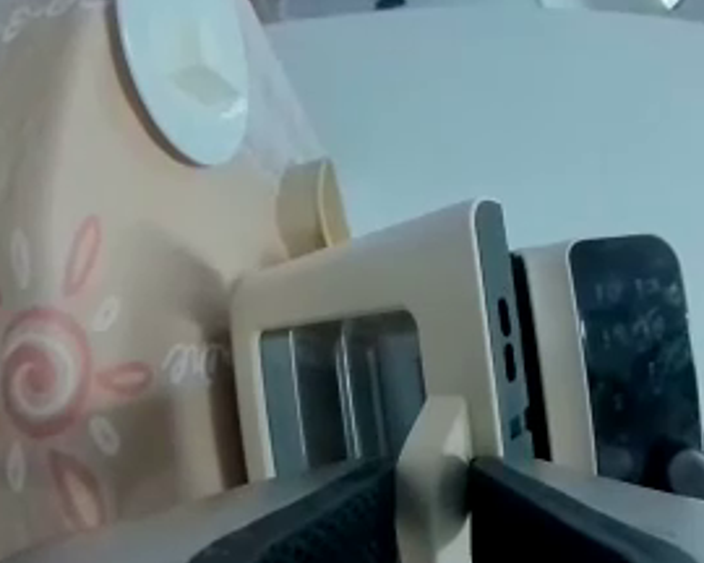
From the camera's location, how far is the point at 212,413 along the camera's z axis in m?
0.204

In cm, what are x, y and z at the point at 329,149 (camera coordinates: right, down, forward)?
(-4.8, -25.7, 75.8)

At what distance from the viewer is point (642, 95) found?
0.674m

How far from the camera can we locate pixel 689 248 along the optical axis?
628mm

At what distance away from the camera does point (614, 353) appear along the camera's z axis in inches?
6.91

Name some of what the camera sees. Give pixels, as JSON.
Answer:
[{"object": "cream door handle", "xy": [441, 501]}]

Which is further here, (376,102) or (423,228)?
(376,102)

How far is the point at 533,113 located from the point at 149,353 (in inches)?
31.42

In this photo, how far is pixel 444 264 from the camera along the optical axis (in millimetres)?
111

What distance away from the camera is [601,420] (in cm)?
17.3

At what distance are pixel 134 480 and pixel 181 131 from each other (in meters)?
0.162

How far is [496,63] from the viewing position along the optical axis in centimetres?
73.0

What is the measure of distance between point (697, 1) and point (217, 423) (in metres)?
3.143

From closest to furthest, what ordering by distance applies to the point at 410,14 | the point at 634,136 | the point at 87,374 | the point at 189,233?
the point at 87,374 → the point at 189,233 → the point at 634,136 → the point at 410,14

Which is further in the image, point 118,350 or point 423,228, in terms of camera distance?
point 118,350

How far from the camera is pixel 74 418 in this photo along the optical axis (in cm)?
12.1

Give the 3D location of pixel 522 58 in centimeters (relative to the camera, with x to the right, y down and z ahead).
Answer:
(35.3, -48.5, 72.3)

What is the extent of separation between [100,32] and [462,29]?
83.3 cm
